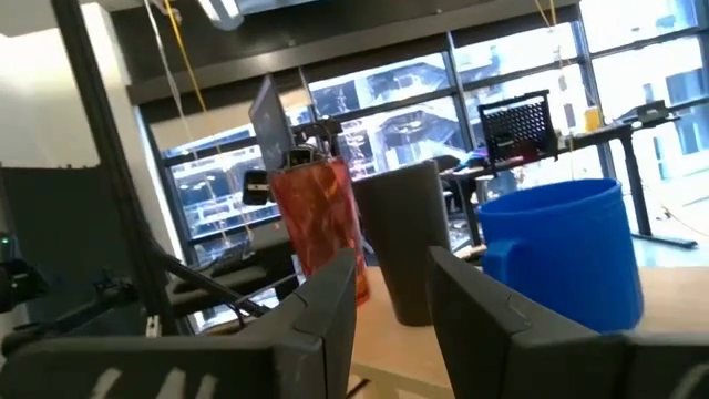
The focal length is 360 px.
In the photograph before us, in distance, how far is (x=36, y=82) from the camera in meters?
3.306

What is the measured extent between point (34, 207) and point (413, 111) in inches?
141.99

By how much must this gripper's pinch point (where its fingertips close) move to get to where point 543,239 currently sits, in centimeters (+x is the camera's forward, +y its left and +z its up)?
(8.6, -8.8, -0.3)

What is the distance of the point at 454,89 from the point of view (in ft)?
13.936

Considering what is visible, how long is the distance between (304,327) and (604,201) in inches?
7.63

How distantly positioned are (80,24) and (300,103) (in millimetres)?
3461

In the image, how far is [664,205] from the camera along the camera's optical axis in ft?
12.109

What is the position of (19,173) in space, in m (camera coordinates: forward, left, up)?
(2.687, 2.587, 0.200)

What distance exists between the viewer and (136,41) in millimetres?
3710

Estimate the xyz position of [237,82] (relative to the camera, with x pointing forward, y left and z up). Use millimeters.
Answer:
(3861, 1341, 1265)

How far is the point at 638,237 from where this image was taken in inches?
125.95

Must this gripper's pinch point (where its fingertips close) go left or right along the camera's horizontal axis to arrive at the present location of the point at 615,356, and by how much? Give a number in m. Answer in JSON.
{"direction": "right", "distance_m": 0.017}

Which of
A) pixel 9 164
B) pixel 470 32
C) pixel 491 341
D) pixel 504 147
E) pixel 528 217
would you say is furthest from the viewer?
pixel 470 32

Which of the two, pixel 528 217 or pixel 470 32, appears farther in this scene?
pixel 470 32

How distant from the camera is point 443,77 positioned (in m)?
4.226

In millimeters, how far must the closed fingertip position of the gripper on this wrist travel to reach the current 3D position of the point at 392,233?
182

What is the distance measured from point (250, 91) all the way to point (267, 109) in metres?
2.848

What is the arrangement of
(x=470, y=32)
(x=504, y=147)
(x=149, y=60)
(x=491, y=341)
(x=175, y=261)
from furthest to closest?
1. (x=470, y=32)
2. (x=149, y=60)
3. (x=504, y=147)
4. (x=175, y=261)
5. (x=491, y=341)

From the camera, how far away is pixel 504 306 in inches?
2.71

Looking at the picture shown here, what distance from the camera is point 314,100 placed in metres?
4.090

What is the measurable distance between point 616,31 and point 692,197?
83.79 inches

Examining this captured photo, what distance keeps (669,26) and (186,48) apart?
222.20 inches

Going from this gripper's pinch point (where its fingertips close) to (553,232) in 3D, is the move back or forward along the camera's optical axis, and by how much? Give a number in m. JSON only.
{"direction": "forward", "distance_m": 0.084}

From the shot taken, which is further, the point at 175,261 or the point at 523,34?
the point at 523,34

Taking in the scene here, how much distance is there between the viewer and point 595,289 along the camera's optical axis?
19.5cm

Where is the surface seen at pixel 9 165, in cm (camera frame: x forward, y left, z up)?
(310.0, 306.9, 29.8)
